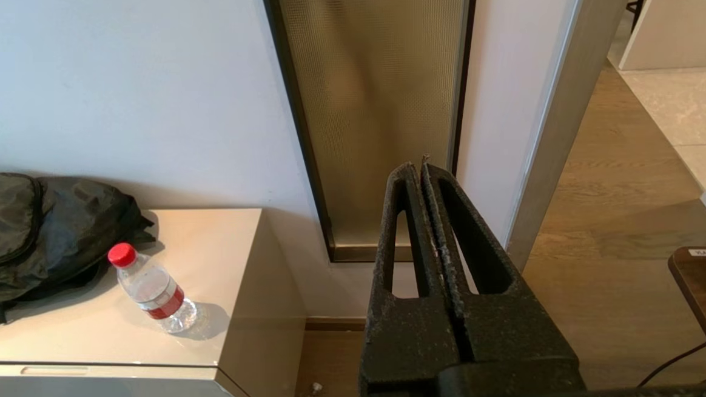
Prompt: Depth ordering question: the surface at 667,34 in front of the surface at 259,368 relative to the camera?
Response: No

Prompt: Distance of the surface at 189,135 from the lens in centimetres?
Response: 72.1

Prompt: Camera-to-surface at 304,160 range in centimetres?
Response: 74.7

Prompt: What's the camera's distance to the surface at 307,277 in centimetres?
Response: 108.0

Prompt: Give me the direct distance from the surface at 87,17 to the surface at 322,376. (in centimetres)
Response: 108.6

Prompt: Of the surface at 322,376 and the surface at 87,17, is the latter farther from the camera?
Response: No

Prompt: The surface at 259,368 and the surface at 667,34: distance in centimetres?
Response: 265.1

